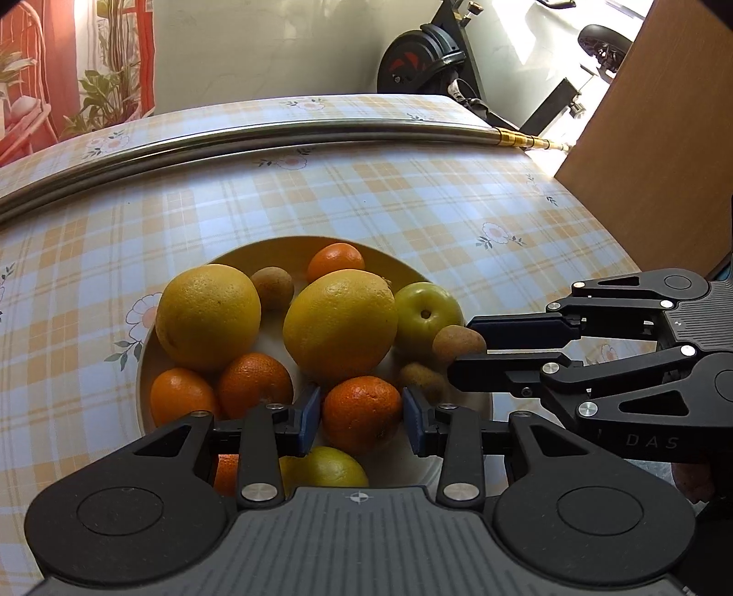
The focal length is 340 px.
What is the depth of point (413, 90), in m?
1.068
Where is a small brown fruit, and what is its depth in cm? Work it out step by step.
Position in the image: (454, 340)
Opposite edges: (433, 350), (480, 335)
Span in the image = √((480 − 433)² + (350 − 335)²) = 49 px
True span ≈ 2.5 cm
Distance from the camera = focal length × true span / span in the image = 340 × 2.5 / 49 = 17.3 cm
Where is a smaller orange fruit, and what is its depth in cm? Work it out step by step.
Position in the image: (339, 255)
Opposite edges: (307, 266), (360, 253)
Span in the image = √((360 − 307)² + (266 − 253)²) = 55 px
True span ≈ 3.2 cm
Distance from the camera = focal length × true span / span in the image = 340 × 3.2 / 55 = 19.8 cm
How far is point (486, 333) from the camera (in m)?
0.177
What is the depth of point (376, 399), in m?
0.135
